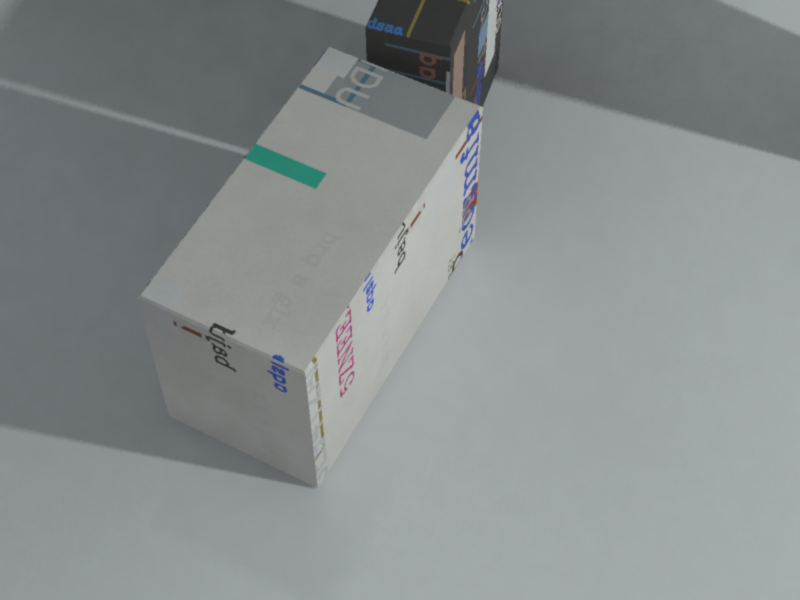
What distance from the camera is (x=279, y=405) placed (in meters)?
0.470

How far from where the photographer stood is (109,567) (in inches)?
19.35

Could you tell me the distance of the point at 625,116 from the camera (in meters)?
0.601

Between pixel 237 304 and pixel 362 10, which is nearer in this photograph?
pixel 237 304

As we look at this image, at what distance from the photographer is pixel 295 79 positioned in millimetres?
613

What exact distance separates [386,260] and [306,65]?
171 millimetres

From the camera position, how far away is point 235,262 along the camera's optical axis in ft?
1.533

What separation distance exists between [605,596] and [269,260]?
0.155 meters

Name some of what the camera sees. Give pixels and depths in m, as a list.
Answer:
- box (316, 263): 0.467 m

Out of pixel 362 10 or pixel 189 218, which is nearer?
pixel 189 218

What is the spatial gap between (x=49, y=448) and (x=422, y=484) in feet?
0.429

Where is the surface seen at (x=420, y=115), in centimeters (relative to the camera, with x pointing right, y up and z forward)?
(0.7, 6.2, 50.1)

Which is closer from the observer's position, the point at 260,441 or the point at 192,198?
the point at 260,441

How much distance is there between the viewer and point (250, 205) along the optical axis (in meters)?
0.480

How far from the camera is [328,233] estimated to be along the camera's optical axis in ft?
1.553

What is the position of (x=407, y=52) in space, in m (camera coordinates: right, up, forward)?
(0.003, 0.086, 0.513)

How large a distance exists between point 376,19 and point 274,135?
0.182 feet

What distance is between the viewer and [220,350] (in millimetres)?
461
